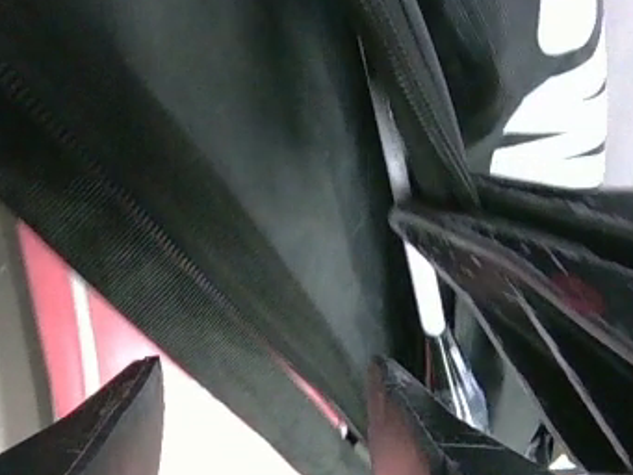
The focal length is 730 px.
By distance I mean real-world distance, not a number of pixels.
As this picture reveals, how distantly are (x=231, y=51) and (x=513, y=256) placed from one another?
0.074 m

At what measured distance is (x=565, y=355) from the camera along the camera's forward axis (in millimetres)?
155

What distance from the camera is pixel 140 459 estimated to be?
0.392 feet

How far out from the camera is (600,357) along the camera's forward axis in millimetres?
153

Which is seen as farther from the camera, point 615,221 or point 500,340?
point 500,340

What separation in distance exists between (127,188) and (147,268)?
0.068ft

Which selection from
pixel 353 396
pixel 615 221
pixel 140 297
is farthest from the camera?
pixel 353 396

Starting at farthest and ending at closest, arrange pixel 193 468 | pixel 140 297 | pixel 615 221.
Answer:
pixel 193 468 → pixel 140 297 → pixel 615 221

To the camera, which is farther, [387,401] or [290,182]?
[290,182]

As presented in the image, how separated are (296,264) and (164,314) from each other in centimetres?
3.8

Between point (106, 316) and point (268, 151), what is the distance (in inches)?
2.13

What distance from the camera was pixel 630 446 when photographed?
0.488 feet

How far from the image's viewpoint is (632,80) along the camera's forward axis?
442 mm

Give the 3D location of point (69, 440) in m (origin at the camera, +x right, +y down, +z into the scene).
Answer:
(-0.034, 0.028, 0.096)

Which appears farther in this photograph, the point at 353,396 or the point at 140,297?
the point at 353,396

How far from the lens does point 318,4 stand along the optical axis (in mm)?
167

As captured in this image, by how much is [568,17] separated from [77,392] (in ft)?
0.475

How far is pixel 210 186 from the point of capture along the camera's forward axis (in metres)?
0.166

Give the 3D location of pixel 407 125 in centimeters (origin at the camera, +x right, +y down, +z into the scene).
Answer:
(2.0, -2.5, 16.4)

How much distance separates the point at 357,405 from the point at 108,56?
0.133 meters

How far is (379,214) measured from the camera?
0.663 ft

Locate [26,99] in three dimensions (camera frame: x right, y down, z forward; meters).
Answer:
(-0.056, -0.027, 0.138)

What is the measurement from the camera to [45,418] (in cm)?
18.2
